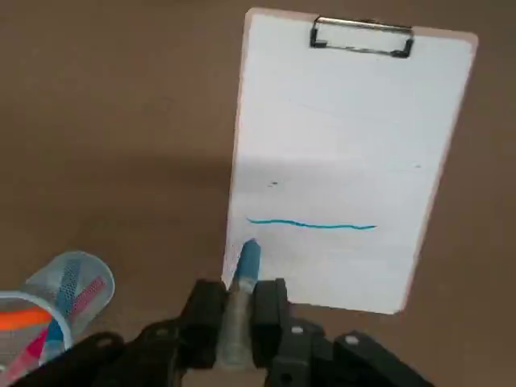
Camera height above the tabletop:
328 mm.
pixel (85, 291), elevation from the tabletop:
41 mm.
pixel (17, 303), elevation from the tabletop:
75 mm.
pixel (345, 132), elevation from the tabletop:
0 mm.
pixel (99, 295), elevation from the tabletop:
23 mm.
